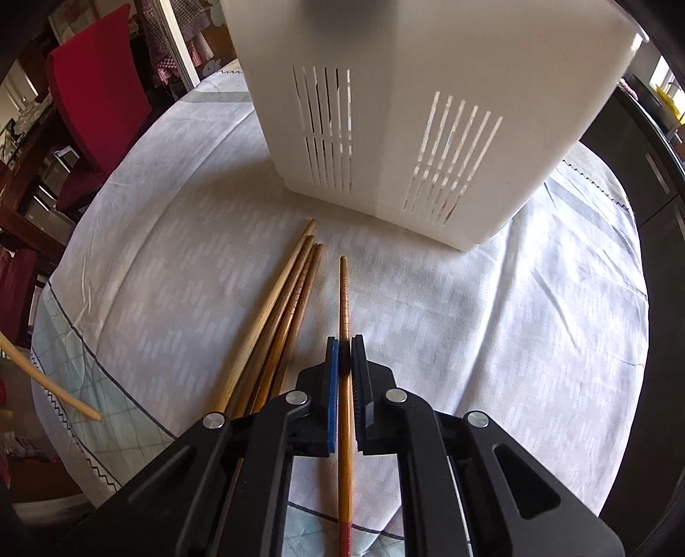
What distance is the white tablecloth @ [471, 321] from the camera at (cm)?
13.5 centimetres
What's the camera depth reading for point [199, 85] (cm)?
23.8 centimetres
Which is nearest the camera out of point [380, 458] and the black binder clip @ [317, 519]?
No black binder clip in this image
